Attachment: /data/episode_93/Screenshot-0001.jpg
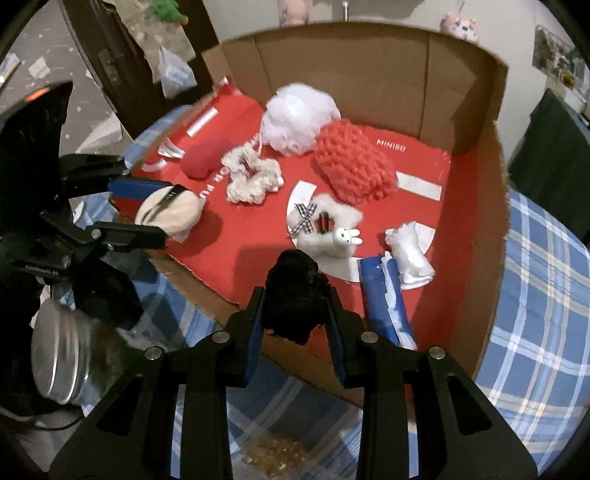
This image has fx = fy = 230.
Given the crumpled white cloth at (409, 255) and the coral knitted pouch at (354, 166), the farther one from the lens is the coral knitted pouch.
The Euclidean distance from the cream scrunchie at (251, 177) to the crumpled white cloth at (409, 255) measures 15.6 centimetres.
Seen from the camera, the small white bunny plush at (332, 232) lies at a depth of 17.3 centimetres.
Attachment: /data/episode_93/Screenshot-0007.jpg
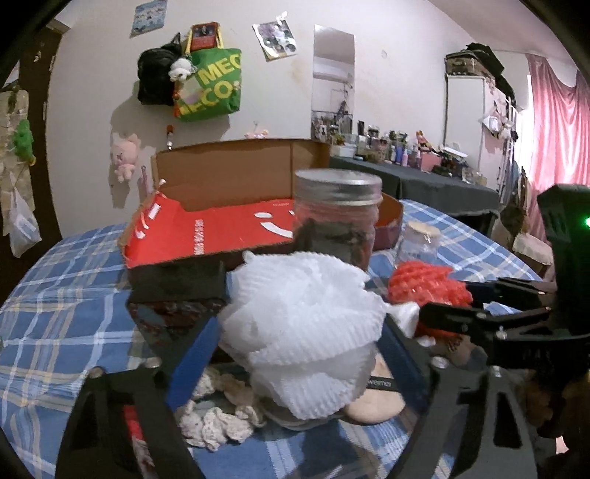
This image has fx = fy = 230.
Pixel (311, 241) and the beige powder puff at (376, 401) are 11.2 centimetres apart.
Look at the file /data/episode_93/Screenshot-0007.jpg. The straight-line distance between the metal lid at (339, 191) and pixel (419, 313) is 10.4 centimetres.
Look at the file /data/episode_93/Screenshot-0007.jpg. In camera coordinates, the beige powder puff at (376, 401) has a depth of 11.6 centimetres.
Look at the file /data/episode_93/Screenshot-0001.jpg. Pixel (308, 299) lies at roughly 9.8 centimetres from the camera.
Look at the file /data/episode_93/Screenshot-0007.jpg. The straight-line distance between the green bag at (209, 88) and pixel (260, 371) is 112.3 centimetres.
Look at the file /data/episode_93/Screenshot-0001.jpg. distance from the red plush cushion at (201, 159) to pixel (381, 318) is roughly 25.1 centimetres
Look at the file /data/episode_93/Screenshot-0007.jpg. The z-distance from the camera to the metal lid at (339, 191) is 11.7 centimetres.
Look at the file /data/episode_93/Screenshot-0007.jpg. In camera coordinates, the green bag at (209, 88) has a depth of 76.7 centimetres.
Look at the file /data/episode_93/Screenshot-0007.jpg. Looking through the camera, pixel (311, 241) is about 13.9 centimetres away.
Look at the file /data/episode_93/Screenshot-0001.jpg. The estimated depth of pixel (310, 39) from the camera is 18.7 centimetres.
